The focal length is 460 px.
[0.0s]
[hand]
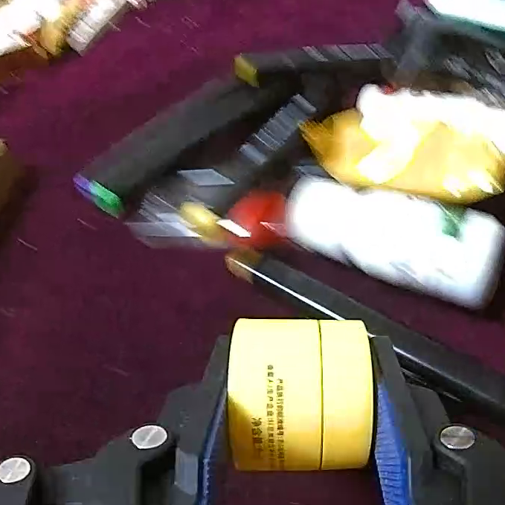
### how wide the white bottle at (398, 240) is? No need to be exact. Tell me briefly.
3 centimetres wide.

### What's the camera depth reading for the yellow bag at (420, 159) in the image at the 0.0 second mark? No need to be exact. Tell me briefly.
Roughly 16 centimetres.

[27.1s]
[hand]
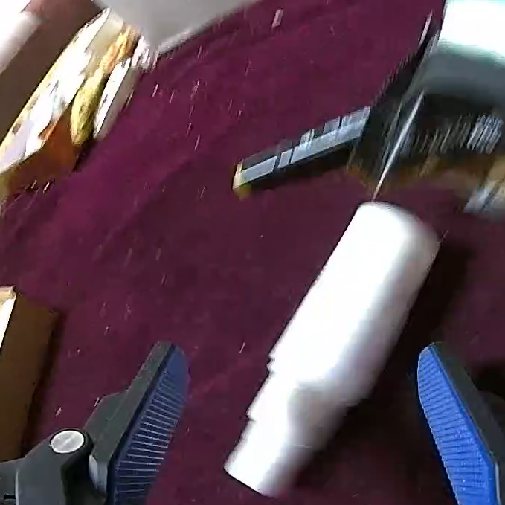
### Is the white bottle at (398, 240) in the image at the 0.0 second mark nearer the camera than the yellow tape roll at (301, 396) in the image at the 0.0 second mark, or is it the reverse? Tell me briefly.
The yellow tape roll is closer to the camera.

